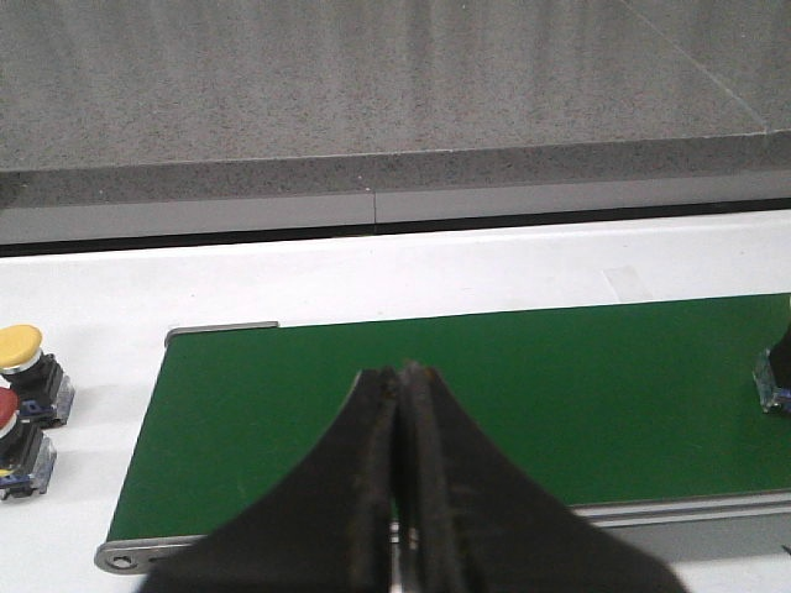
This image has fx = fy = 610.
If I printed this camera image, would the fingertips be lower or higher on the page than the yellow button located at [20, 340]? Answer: Lower.
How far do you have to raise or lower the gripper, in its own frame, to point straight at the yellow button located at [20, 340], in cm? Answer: 11.9 down
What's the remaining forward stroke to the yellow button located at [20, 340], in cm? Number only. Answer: 28.2
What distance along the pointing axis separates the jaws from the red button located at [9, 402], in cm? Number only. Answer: 23.3
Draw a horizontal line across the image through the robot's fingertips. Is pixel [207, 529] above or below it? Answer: Below.
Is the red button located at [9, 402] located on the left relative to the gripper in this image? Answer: Yes.
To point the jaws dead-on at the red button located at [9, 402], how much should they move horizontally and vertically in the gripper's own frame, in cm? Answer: 23.6 left / 13.7 down
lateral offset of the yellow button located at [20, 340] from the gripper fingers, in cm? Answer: 25.2 left
